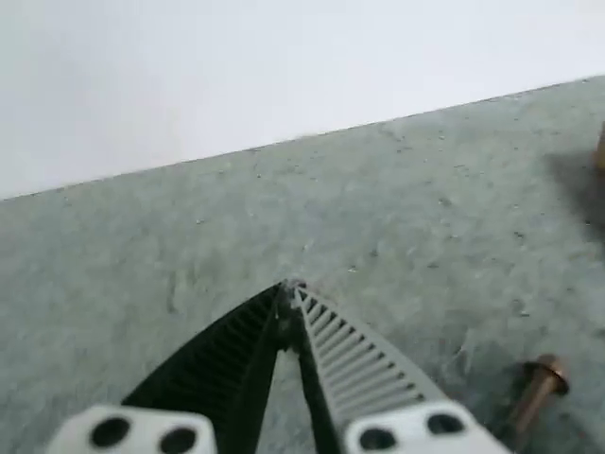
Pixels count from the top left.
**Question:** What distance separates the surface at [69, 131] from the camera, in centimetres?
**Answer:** 43.9 centimetres

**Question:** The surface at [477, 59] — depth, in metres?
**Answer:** 0.434 metres

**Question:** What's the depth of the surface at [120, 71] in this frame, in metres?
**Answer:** 0.408 metres

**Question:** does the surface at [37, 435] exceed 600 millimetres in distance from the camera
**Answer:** No

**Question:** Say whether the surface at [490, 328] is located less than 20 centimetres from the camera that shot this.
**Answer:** No

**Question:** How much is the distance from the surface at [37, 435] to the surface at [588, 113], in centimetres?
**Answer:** 50.1 centimetres

